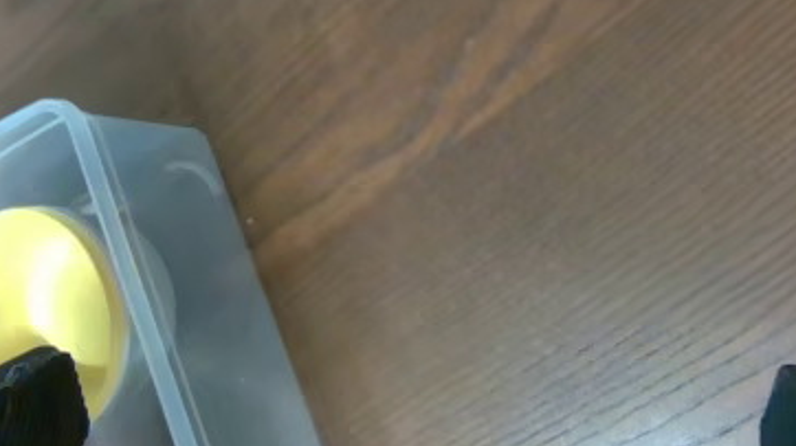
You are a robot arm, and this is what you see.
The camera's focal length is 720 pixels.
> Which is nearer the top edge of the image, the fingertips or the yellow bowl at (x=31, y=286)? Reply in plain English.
The yellow bowl at (x=31, y=286) is closer to the top edge than the fingertips.
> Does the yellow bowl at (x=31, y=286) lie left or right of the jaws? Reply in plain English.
Left, that's it.
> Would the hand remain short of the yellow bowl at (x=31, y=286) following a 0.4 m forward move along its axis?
no
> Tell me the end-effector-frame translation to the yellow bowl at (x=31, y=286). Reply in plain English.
The gripper should go 0.194 m left, 0.138 m down and 0.225 m forward.
